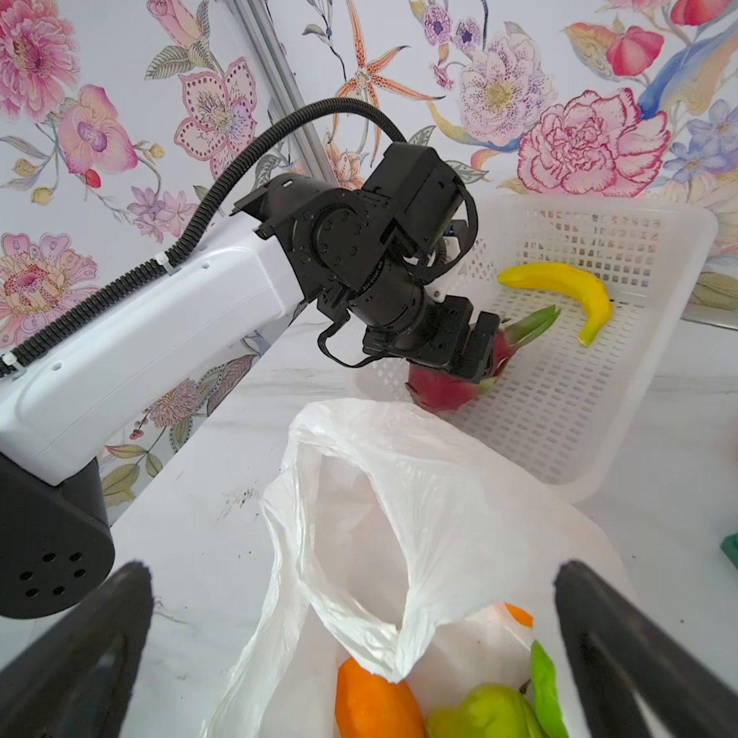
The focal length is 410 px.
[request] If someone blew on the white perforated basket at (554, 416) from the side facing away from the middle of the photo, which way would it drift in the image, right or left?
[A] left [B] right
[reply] A
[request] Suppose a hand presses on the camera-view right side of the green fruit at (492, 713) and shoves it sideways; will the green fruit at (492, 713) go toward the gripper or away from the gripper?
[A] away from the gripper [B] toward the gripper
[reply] B
